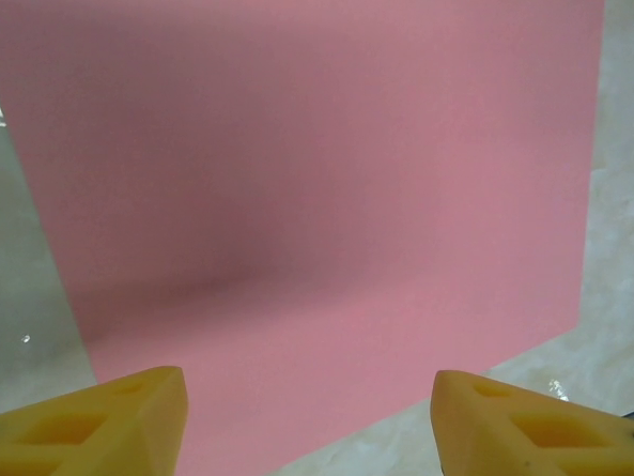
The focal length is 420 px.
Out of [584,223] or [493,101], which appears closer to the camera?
[493,101]

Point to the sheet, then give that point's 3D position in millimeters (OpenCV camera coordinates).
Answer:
(313, 188), at (-1, -14, 124)

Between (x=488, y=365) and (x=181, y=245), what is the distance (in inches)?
5.38

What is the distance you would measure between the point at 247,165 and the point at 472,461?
0.278 feet

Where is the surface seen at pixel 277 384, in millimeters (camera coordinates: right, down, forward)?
(-13, 47, 136)

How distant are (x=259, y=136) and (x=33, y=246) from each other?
0.062 meters

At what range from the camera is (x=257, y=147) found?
0.373 ft

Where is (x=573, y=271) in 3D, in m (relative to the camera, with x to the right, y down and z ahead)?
(0.112, 0.014, 0.185)

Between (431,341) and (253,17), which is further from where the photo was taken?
(431,341)

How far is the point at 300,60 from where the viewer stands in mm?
112

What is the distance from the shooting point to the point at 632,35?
163 mm

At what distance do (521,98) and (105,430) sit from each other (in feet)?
0.509

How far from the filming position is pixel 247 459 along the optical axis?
0.139 metres

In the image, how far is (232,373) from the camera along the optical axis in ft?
0.421

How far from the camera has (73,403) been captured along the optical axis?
0.234 feet

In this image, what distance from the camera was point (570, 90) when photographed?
157mm

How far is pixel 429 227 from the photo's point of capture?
146mm

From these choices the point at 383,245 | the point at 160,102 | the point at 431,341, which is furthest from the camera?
the point at 431,341
